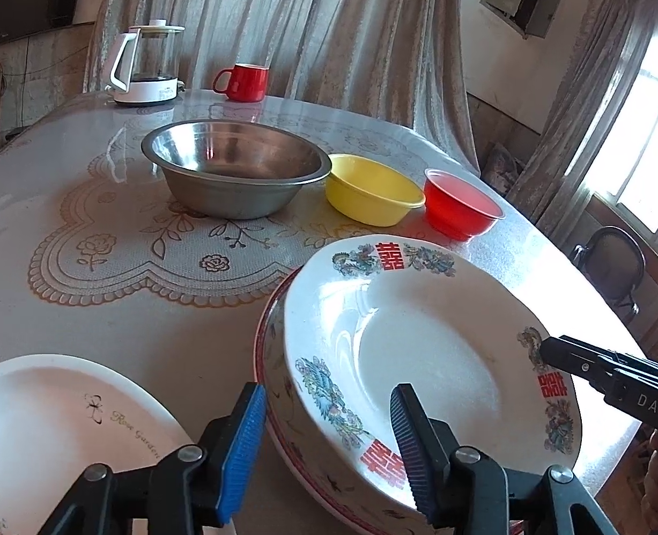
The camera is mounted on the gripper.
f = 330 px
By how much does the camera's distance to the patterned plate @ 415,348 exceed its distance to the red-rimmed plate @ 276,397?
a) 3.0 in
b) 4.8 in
a) 3.0 in
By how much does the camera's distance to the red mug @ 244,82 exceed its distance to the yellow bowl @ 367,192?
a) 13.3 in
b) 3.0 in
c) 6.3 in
a) 13.3 in
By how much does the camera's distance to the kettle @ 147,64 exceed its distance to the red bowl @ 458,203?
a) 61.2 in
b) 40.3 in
b) 40.3 in
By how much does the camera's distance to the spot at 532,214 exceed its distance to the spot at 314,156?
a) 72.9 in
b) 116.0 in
a) 72.9 in
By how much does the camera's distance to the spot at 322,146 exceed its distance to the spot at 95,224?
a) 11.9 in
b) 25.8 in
a) 11.9 in
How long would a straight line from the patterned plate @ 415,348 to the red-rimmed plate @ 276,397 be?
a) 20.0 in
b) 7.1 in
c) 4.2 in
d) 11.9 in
c) 4.2 in
